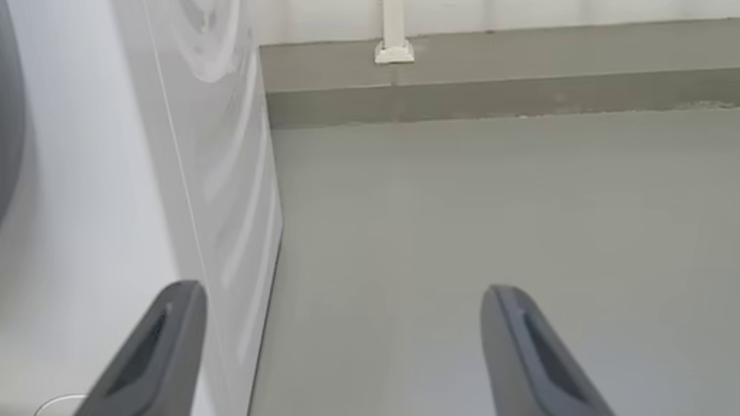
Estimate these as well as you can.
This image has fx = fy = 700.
- The spot at pixel x=374, y=409 and the spot at pixel x=651, y=305: which is further from the camera?
- The spot at pixel x=651, y=305.
- From the camera's viewpoint, is the washing machine located at x=124, y=104 closer in than the spot at pixel x=693, y=94? Reply YES or NO.
- YES.
- Depth to the spot at pixel x=303, y=217, please. In centimetres, please. A rough figure will do.
- 99 cm.
- How far is the spot at pixel x=0, y=298 from where the picture was taken (centimetres)? A rough figure will do.
- 49 cm.
